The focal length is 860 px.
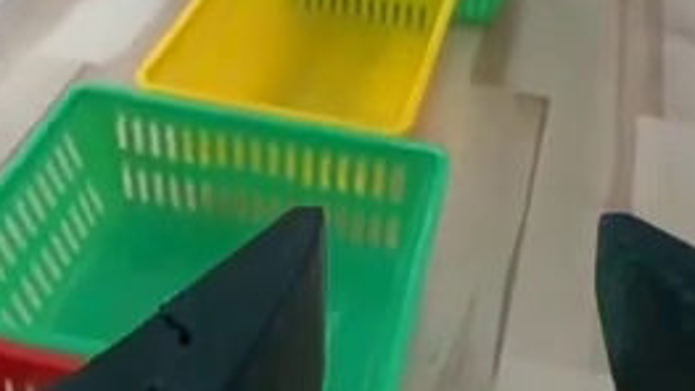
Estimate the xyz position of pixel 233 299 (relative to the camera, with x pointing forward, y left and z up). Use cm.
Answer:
(8.1, 1.0, -0.9)

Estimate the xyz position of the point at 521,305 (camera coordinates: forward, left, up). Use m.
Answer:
(0.340, -0.069, -0.042)

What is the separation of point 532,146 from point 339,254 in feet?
0.38

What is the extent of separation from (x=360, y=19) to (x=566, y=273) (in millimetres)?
186

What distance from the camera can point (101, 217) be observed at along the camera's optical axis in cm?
35.6

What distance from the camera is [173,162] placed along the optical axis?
13.70 inches

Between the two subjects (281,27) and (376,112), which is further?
(281,27)

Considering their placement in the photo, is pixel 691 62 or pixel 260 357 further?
pixel 691 62

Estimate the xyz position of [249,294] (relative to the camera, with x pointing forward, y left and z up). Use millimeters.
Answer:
(81, 9, -9)

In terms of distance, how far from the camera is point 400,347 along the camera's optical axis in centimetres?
25.7

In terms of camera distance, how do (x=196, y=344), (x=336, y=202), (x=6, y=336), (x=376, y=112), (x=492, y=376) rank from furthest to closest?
(x=376, y=112) > (x=336, y=202) > (x=492, y=376) > (x=6, y=336) > (x=196, y=344)

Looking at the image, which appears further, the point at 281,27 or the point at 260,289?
the point at 281,27

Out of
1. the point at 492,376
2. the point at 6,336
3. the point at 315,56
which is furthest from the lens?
the point at 315,56

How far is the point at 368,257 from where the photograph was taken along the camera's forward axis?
0.35 metres

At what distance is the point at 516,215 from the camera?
37.2cm

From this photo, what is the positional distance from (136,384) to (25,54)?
16.51 inches

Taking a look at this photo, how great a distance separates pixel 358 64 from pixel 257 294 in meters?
0.37

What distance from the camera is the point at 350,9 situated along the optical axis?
1.499ft

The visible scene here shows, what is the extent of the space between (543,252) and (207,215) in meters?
0.14

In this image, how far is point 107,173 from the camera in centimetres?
35.4

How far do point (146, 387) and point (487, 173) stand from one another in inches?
13.19

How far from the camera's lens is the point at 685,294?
0.08 metres

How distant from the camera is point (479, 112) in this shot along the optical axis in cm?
41.9
